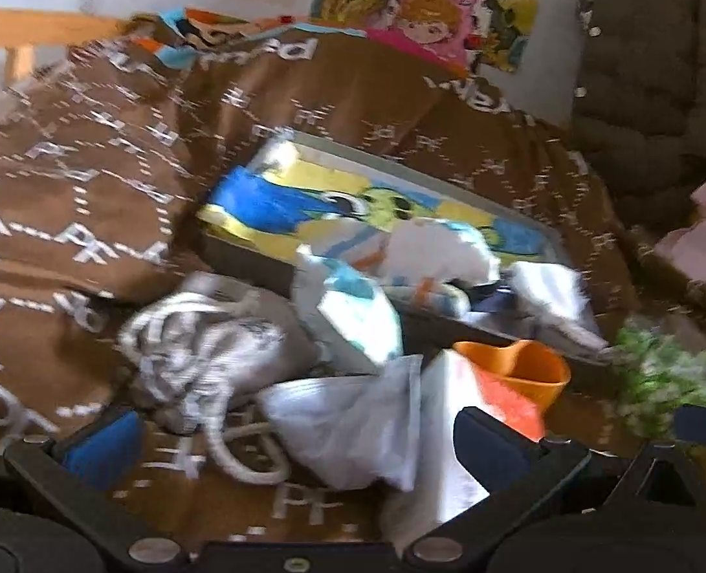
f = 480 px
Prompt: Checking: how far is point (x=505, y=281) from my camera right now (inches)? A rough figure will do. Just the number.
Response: 16

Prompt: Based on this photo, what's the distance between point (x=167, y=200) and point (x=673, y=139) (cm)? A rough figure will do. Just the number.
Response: 81

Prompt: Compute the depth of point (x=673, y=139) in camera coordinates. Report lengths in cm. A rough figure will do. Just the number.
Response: 69

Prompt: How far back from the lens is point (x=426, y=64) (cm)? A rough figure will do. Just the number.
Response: 71

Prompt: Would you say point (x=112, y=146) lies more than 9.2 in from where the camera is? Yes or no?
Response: yes

